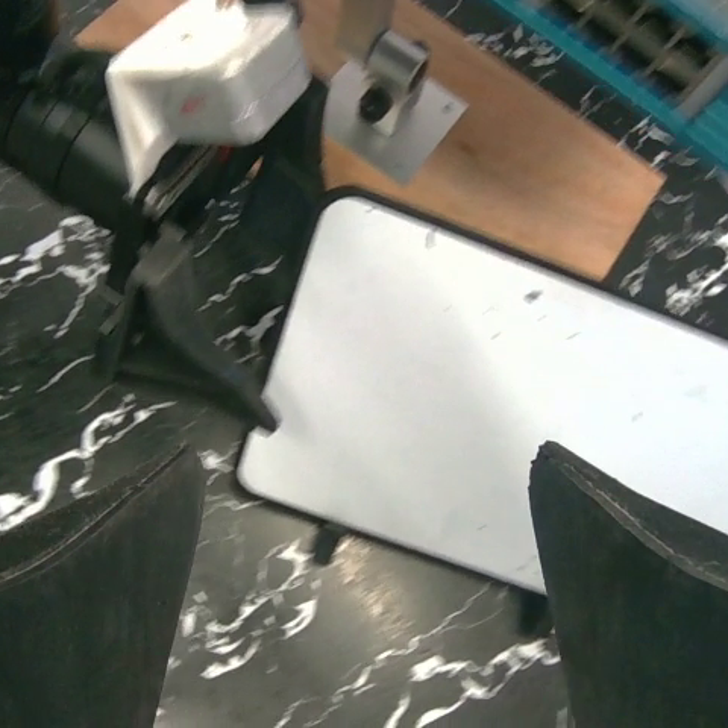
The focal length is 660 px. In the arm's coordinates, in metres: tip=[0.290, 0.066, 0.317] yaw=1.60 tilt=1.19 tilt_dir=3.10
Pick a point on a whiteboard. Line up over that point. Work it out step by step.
Whiteboard: at (460, 357)
Going straight down, the gripper lands at: (276, 538)
Offset right in the image ≈ 0.087 m
Offset up in the image ≈ 0.085 m
Image right, in the arm's axes = (cos(yaw), sin(yaw)) = (cos(1.60), sin(1.60)) = (-0.029, 1.000)
Image up, in the arm's axes = (-sin(yaw), cos(yaw)) = (-1.000, -0.029)
Move = offset right · image right + offset up · image up = 0.087 · (-0.029, 1.000) + 0.085 · (-1.000, -0.029) = (-0.088, 0.085) m
Goal = tip + move = (0.290, 0.066) + (-0.088, 0.085) = (0.202, 0.151) m
Distance to move = √((-0.088)² + 0.085²) = 0.122 m
Already lined up (within 0.02 m)? 0.122 ≥ 0.02, so no
